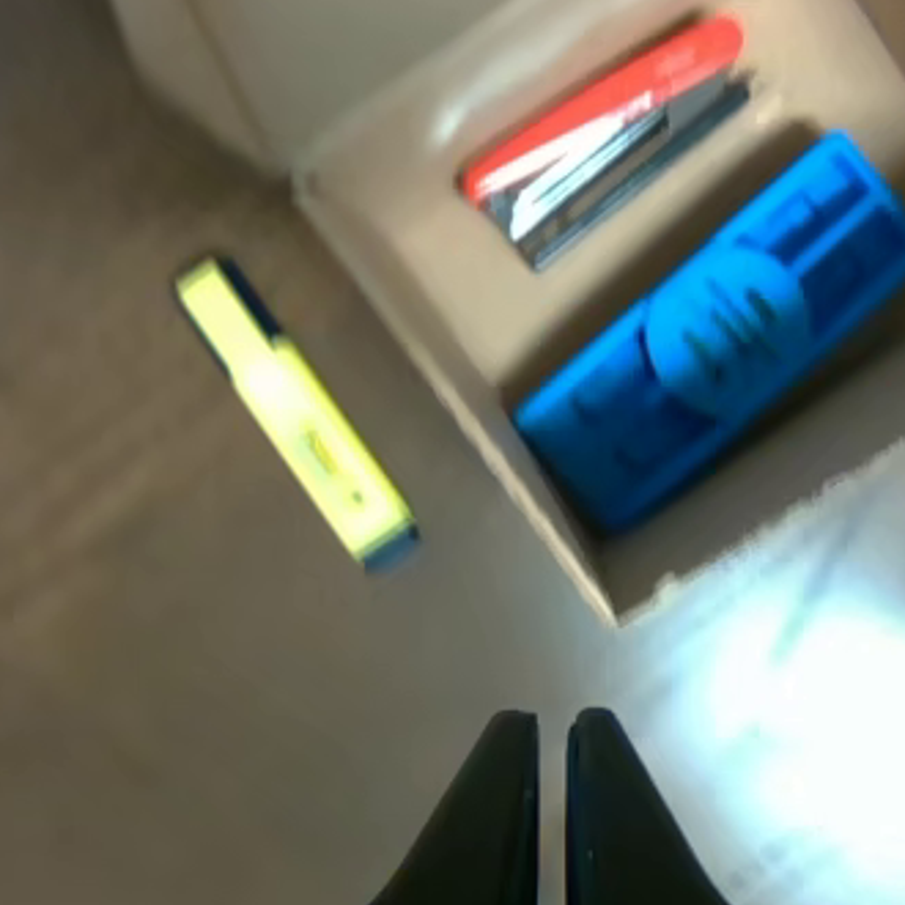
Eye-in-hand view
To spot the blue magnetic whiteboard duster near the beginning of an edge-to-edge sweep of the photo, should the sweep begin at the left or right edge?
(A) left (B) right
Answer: B
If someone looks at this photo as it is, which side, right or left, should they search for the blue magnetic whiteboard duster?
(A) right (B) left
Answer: A
